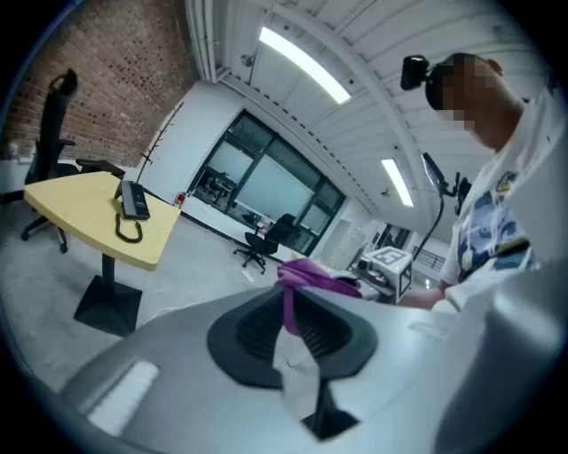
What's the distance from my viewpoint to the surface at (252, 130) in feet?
7.9 feet
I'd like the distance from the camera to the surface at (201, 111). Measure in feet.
5.8 feet
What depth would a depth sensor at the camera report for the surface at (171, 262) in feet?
4.0 feet
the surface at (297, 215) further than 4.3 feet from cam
yes
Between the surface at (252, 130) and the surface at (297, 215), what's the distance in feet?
7.0 feet
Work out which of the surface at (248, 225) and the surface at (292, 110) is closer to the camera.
the surface at (292, 110)
